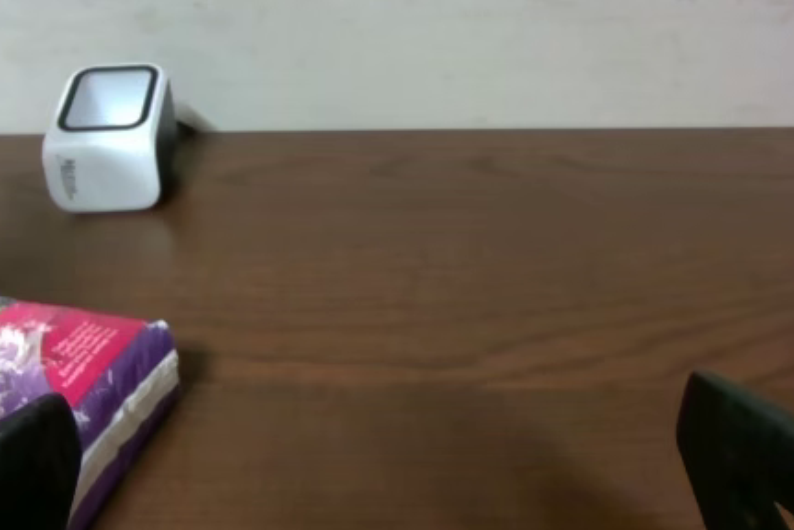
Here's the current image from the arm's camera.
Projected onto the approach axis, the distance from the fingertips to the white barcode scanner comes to 0.380 m.
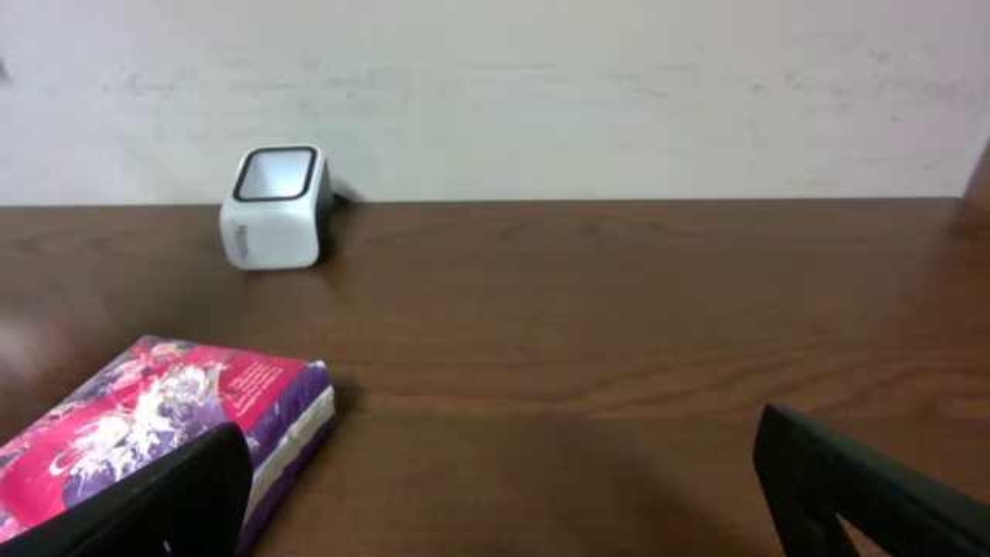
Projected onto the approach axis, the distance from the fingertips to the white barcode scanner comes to 0.368 m.
